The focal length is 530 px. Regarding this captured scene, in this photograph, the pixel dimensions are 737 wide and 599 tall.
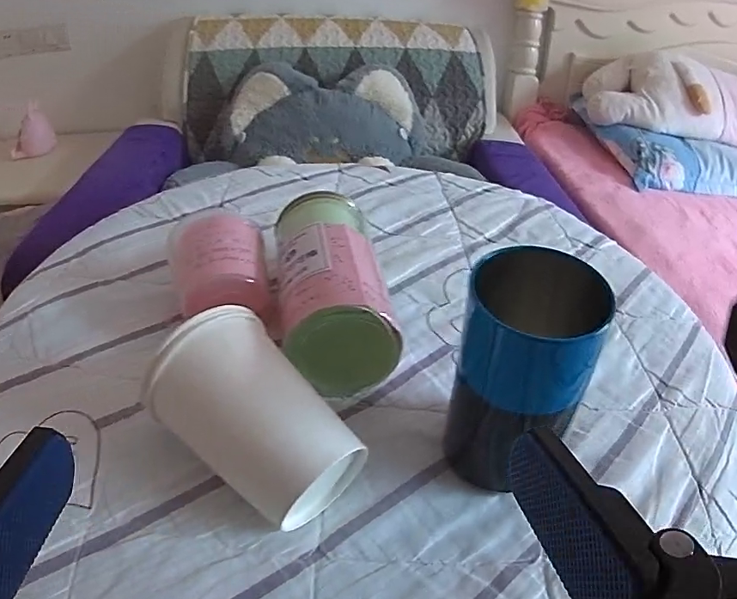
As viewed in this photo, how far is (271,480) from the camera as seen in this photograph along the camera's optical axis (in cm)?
20.2

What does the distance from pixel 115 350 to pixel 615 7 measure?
137.0cm

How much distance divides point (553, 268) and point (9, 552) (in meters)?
0.23

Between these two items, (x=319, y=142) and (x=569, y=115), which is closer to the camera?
(x=319, y=142)

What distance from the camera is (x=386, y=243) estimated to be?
0.43 meters

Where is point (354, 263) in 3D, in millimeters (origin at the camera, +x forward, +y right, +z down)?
(298, -8, -20)

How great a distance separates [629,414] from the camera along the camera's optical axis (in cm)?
29.5

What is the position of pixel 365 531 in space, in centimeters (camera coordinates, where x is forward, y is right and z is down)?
(22.7, 0.1, 10.6)

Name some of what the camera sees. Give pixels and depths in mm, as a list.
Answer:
- grey plush (318, 125): 956 mm
- pink cup (219, 262): 303 mm
- blue metal cup (528, 361): 198 mm
- white paper cup (253, 410): 213 mm

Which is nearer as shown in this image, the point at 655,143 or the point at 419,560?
the point at 419,560

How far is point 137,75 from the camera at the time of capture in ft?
3.87

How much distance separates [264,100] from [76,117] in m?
0.66

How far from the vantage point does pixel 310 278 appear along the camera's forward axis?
0.29 meters

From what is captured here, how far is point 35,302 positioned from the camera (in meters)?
0.33

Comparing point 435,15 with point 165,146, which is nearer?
point 165,146

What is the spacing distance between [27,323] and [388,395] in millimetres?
245

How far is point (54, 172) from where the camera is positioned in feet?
3.47

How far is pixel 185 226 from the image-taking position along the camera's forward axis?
32.6 cm
